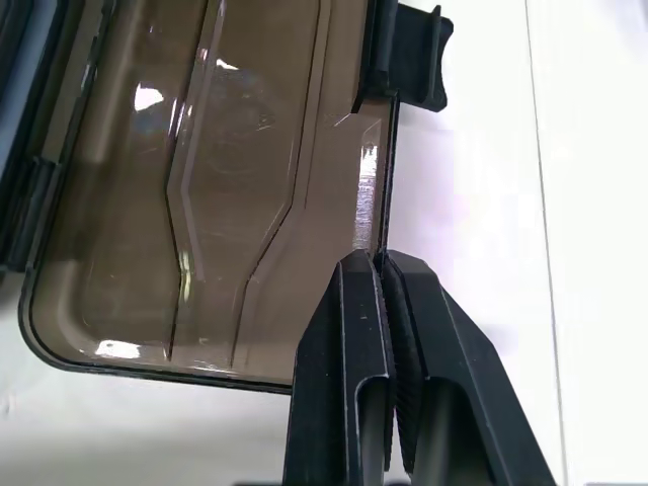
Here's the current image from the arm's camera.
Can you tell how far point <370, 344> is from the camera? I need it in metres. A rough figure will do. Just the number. 0.06
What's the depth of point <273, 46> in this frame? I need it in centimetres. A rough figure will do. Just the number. 14
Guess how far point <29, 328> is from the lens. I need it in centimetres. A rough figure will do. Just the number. 11
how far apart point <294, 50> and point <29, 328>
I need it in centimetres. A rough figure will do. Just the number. 12
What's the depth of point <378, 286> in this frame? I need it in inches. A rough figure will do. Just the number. 3
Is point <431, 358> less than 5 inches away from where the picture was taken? yes
